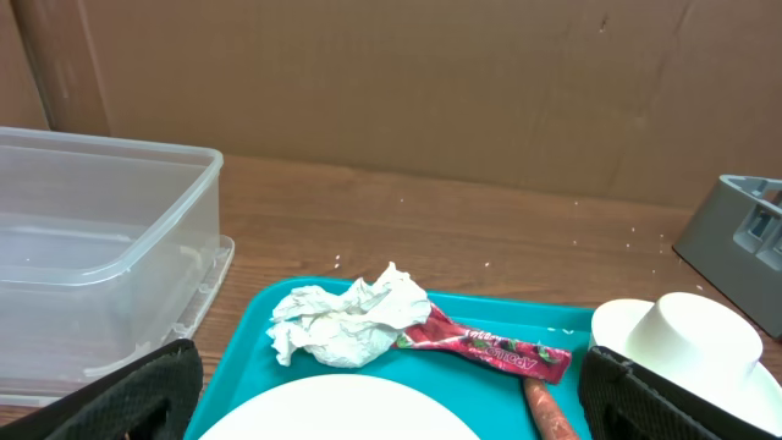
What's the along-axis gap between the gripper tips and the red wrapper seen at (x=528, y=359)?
14 centimeters.
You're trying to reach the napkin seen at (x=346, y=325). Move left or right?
Left.
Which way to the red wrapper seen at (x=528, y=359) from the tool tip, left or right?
Right.
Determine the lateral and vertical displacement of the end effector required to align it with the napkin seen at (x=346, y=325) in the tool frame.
Left 3 centimeters and down 11 centimeters.
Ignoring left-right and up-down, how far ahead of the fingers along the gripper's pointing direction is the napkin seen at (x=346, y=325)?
14 centimeters.
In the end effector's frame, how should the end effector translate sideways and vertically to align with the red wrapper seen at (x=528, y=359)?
Right 10 centimeters and down 14 centimeters.
